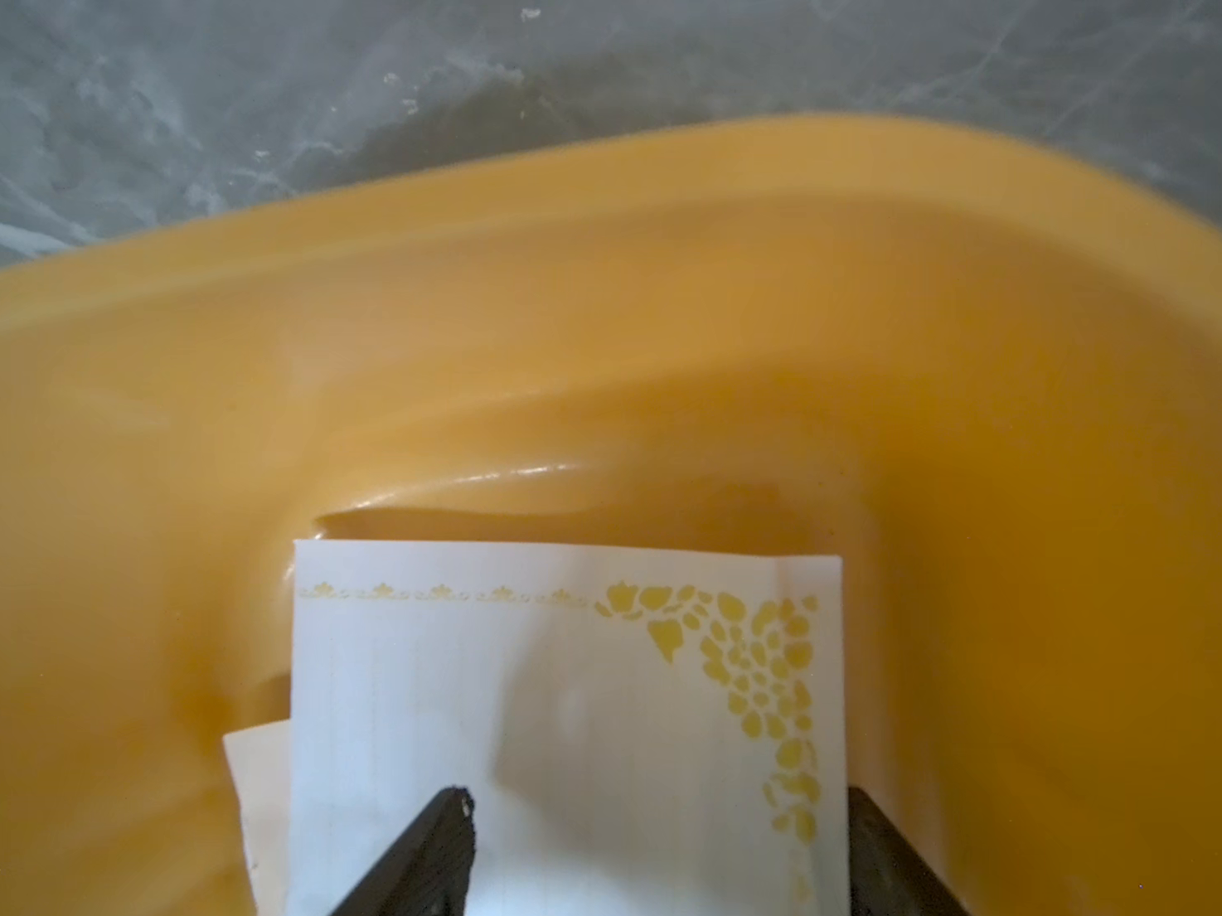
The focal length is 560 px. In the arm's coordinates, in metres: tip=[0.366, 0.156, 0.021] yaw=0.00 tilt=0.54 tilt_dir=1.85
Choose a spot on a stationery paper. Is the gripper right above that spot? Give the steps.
Stationery paper: pixel (564, 731)
Going straight down, the gripper lands at: (642, 820)
Error right in the picture ≈ -0.014 m
Error up in the picture ≈ 0.013 m
Picture right, in the arm's axes = (cos(yaw), sin(yaw)) = (cos(0.00), sin(0.00)) = (1.000, 0.000)
Picture up, in the arm's axes = (-sin(yaw), cos(yaw)) = (0.000, 1.000)
Move = error right × picture right + error up × picture up = -0.014 × (1.000, 0.000) + 0.013 × (0.000, 1.000) = (-0.014, 0.013) m
Goal = tip + move = (0.366, 0.156) + (-0.014, 0.013) = (0.352, 0.169) m
Distance to move = √((-0.014)² + 0.013²) = 0.019 m
Lined up (within 0.02 m)? 0.019 < 0.02, so yes
